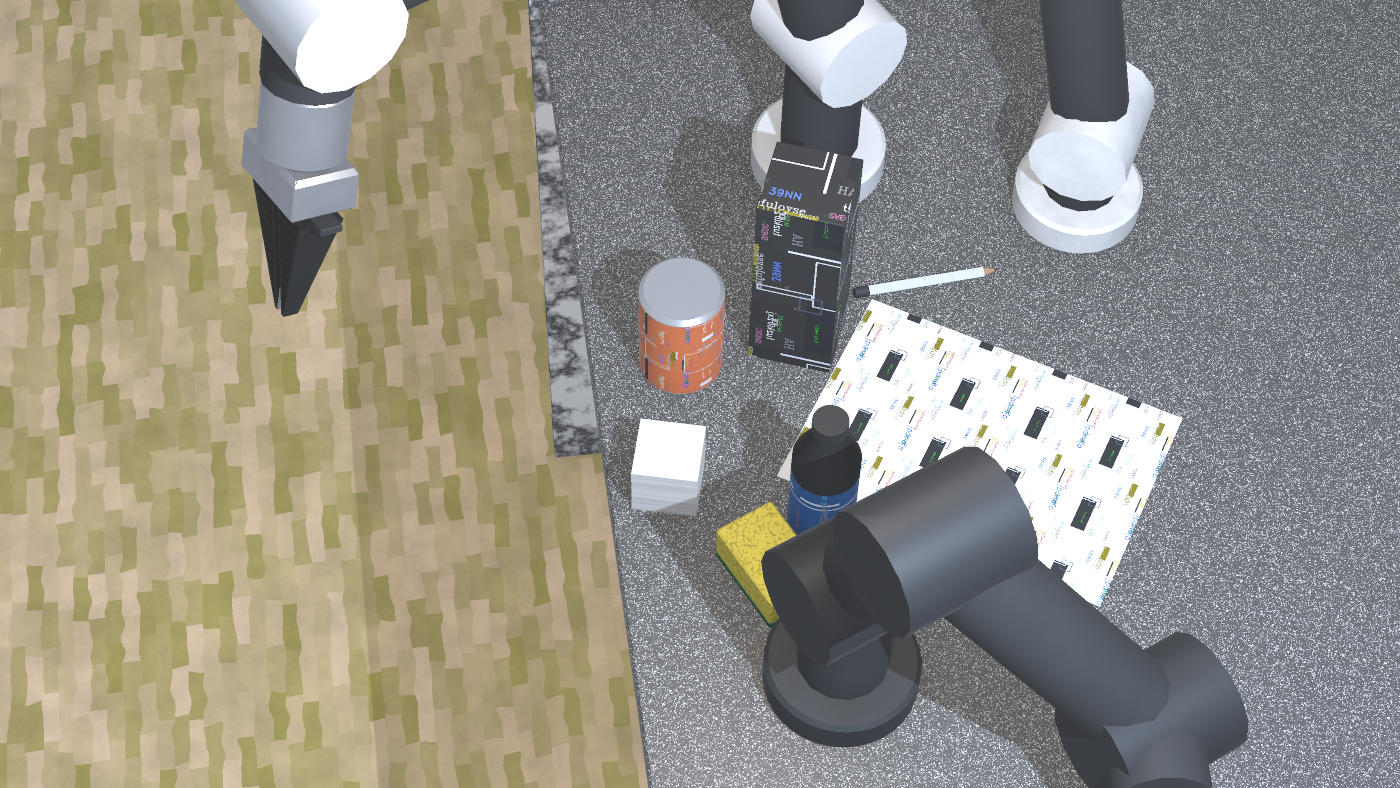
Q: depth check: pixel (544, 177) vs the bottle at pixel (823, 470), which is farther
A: pixel (544, 177)
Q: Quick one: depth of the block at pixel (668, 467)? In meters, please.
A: 2.15 m
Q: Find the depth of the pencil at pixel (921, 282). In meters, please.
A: 2.32 m
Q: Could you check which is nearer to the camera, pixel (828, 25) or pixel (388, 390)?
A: pixel (828, 25)
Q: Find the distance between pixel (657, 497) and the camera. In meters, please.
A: 2.17 m
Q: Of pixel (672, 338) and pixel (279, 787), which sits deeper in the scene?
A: pixel (279, 787)
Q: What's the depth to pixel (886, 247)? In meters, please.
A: 2.35 m
